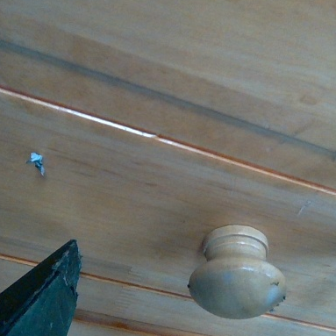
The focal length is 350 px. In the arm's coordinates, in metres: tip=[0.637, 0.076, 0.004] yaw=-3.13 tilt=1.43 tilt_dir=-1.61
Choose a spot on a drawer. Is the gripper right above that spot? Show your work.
Drawer: pixel (172, 104)
Going straight down, the gripper lands at: (216, 248)
Gap right in the picture ~ -0.025 m
Gap up in the picture ~ -0.002 m
Picture right, in the arm's axes = (cos(yaw), sin(yaw)) = (cos(-3.13), sin(-3.13)) = (-1.000, -0.012)
Picture up, in the arm's axes = (-sin(yaw), cos(yaw)) = (0.012, -1.000)
Move = gap right * picture right + gap up * picture up = -0.025 * (-1.000, -0.012) + (-0.002) * (0.012, -1.000) = (0.025, 0.002) m
New position = tip + move = (0.637, 0.076) + (0.025, 0.002) = (0.662, 0.078) m
Distance to move = sqrt(0.025**2 + 0.002**2) = 0.025 m
Lined up (within 0.02 m)? 0.025 >= 0.02, so no
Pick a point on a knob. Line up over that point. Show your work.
Knob: pixel (237, 276)
Going straight down, the gripper lands at: (216, 248)
Gap right in the picture ~ 0.002 m
Gap up in the picture ~ -0.014 m
Picture right, in the arm's axes = (cos(yaw), sin(yaw)) = (cos(-3.13), sin(-3.13)) = (-1.000, -0.012)
Picture up, in the arm's axes = (-sin(yaw), cos(yaw)) = (0.012, -1.000)
Move = gap right * picture right + gap up * picture up = 0.002 * (-1.000, -0.012) + (-0.014) * (0.012, -1.000) = (-0.002, 0.014) m
New position = tip + move = (0.637, 0.076) + (-0.002, 0.014) = (0.635, 0.090) m
Distance to move = sqrt((-0.002)**2 + 0.014**2) = 0.014 m
Already lined up (within 0.02 m)? 0.014 < 0.02, so yes
